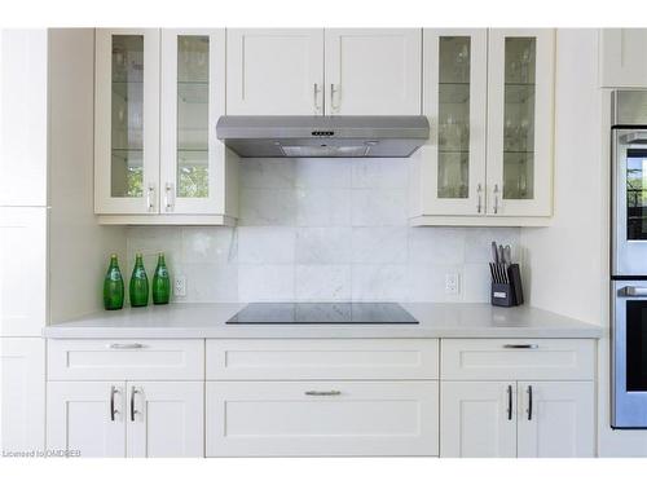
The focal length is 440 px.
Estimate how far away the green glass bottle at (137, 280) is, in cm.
227.1
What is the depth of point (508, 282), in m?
2.29
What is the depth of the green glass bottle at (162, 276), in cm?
232.2
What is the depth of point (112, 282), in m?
2.13
